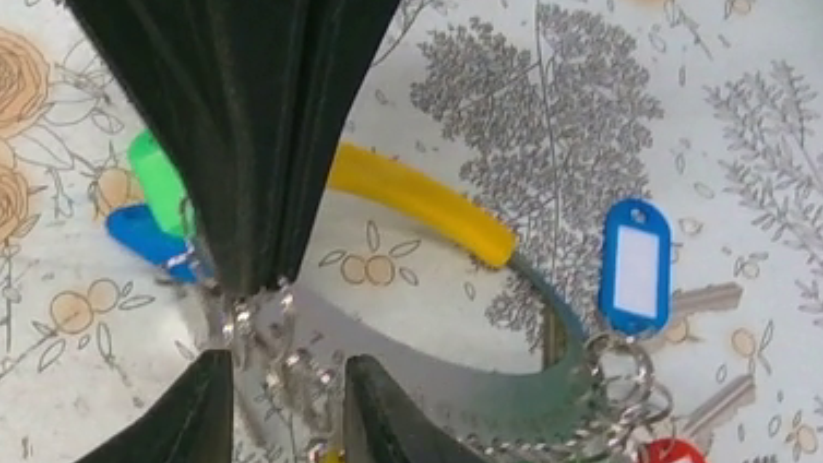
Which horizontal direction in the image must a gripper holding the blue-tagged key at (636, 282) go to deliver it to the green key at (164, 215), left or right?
Left
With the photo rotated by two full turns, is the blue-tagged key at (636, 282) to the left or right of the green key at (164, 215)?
Right
